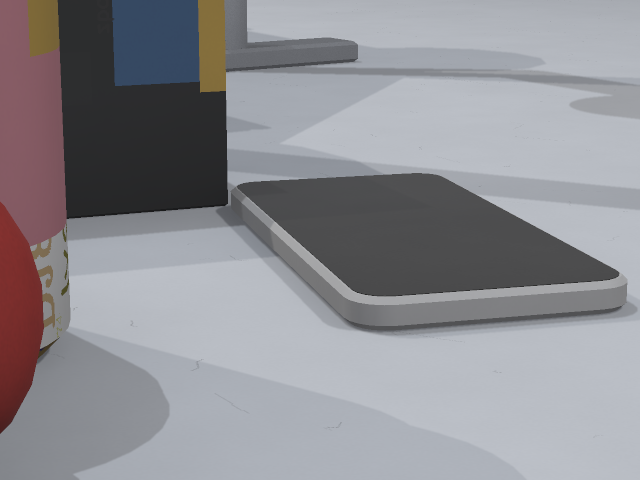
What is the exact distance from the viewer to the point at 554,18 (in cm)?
116.0

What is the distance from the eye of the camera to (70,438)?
28.8cm

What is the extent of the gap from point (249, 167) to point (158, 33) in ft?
0.320

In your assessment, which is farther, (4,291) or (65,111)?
(65,111)

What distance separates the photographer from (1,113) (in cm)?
30.5

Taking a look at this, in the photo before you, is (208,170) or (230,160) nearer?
(208,170)

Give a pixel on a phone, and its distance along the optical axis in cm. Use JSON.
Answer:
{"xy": [422, 252], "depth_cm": 39.7}

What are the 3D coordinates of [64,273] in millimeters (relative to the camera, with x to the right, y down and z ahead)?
(-55, 7, 334)

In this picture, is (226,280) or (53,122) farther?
(226,280)

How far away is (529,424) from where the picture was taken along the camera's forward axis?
0.295 meters

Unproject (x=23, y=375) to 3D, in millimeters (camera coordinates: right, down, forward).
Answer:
(-49, 22, 255)

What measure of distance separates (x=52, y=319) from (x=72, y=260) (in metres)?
0.098

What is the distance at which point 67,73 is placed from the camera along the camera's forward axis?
0.466 m

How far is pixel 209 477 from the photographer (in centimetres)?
26.9

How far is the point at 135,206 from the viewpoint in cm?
48.2

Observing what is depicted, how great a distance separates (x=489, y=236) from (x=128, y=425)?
0.149 m

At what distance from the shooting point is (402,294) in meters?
0.356

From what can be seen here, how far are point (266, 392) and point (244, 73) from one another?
53.5 centimetres
